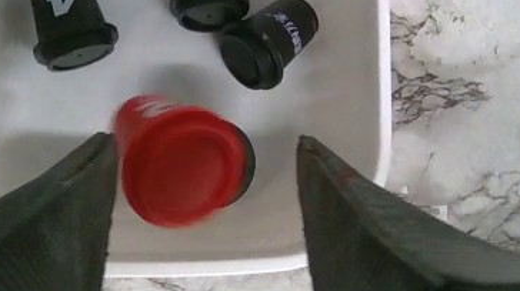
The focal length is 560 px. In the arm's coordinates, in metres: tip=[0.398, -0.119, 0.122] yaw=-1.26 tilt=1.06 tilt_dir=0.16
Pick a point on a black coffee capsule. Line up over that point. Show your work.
Black coffee capsule: at (77, 37)
Going straight down, the gripper lands at: (189, 146)
Gap right in the picture ~ -0.029 m
Gap up in the picture ~ 0.047 m
Picture right, in the arm's axes = (cos(yaw), sin(yaw)) = (cos(-1.26), sin(-1.26)) = (0.306, -0.952)
Picture up, in the arm's axes = (-sin(yaw), cos(yaw)) = (0.952, 0.306)
Move = gap right * picture right + gap up * picture up = -0.029 * (0.306, -0.952) + 0.047 * (0.952, 0.306) = (0.036, 0.042) m
Target = tip + move = (0.398, -0.119) + (0.036, 0.042) = (0.434, -0.077) m
Distance to move = sqrt(0.036**2 + 0.042**2) = 0.055 m
Lined up before moving (within 0.02 m)? 0.055 >= 0.02, so no
